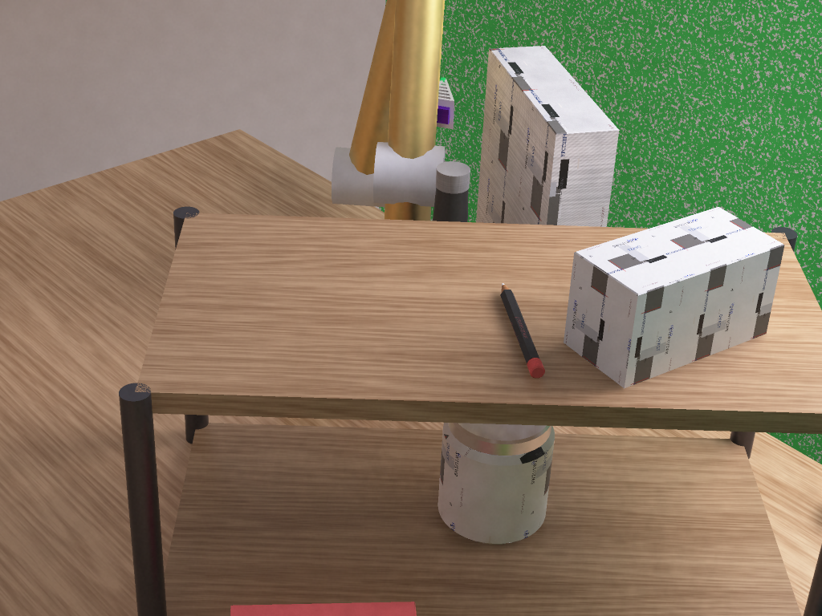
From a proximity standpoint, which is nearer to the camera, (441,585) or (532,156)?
(441,585)

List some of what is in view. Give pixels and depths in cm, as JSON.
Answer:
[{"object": "box", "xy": [671, 295], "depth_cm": 93.0}, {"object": "jar", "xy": [494, 480], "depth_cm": 108.7}]

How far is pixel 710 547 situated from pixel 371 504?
28.1cm

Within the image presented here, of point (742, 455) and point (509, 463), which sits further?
point (742, 455)

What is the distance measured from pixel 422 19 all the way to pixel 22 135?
2.654 meters

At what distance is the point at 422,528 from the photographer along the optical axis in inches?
44.99

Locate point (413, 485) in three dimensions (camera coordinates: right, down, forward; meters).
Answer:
(0.002, 0.152, 1.189)

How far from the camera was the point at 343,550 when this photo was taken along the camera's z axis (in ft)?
3.660

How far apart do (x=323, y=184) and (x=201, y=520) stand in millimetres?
654

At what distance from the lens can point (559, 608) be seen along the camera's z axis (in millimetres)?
1070

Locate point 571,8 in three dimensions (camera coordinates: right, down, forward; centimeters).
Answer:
(19.2, -35.9, 166.6)

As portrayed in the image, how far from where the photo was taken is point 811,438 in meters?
1.602

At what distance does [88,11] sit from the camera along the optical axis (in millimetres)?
4510

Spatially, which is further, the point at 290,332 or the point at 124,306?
the point at 124,306

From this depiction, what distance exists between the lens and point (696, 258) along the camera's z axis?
954 millimetres

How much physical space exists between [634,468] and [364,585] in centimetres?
28.1

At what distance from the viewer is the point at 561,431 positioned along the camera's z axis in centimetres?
129.2
